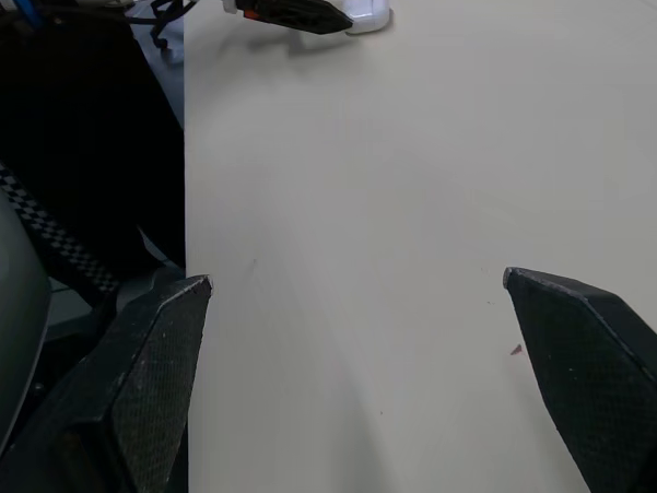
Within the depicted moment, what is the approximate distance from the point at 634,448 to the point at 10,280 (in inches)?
12.36

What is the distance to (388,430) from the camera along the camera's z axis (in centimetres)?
18.3

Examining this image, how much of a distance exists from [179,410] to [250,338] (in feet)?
0.495

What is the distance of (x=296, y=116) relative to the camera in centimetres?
34.2

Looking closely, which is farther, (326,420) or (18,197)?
(18,197)

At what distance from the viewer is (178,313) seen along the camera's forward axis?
8.0 cm

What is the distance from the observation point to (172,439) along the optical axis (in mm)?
74

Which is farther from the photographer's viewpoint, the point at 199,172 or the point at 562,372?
the point at 199,172

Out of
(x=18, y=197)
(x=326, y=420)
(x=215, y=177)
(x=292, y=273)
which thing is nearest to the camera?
(x=326, y=420)

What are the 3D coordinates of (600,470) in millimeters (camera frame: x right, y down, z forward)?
(45, 37, 70)

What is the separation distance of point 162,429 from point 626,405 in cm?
7.3

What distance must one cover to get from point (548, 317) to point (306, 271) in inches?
6.72

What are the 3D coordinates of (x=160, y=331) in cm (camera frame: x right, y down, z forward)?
(-2.8, 1.4, 7.2)

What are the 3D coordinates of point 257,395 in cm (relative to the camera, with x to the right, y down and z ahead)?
(-3.5, 7.2, 20.7)

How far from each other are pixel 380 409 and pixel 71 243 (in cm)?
69.5

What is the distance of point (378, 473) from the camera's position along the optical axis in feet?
0.570

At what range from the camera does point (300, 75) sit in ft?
1.235

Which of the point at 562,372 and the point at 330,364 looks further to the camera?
the point at 330,364

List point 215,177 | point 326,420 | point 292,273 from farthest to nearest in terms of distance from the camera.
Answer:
point 215,177
point 292,273
point 326,420

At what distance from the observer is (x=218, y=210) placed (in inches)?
11.64

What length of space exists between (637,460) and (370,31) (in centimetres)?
40.1

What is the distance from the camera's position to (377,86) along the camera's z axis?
344 mm

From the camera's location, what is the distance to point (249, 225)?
0.280 meters
